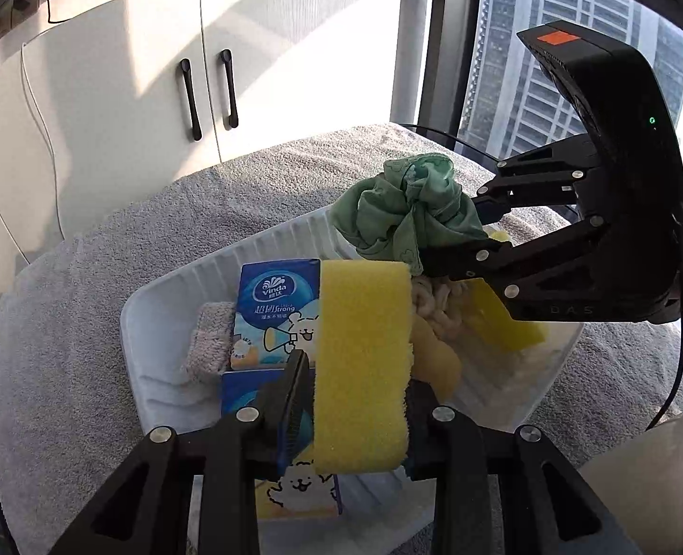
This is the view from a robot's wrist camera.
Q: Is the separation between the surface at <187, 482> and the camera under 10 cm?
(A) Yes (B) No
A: (A)
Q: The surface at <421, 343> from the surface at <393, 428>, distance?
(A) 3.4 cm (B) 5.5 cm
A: (B)
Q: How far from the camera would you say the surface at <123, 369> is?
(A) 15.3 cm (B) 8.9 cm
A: (A)
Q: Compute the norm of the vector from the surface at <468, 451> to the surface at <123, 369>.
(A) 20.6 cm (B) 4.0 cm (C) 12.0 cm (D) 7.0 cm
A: (A)
